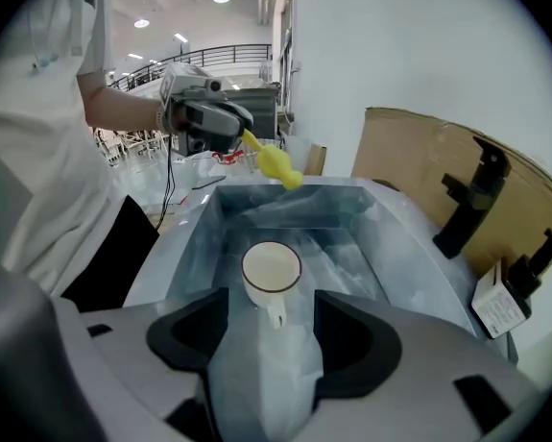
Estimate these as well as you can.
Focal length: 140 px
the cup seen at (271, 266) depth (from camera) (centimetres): 18
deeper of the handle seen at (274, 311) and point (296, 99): point (296, 99)
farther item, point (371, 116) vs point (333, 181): point (371, 116)
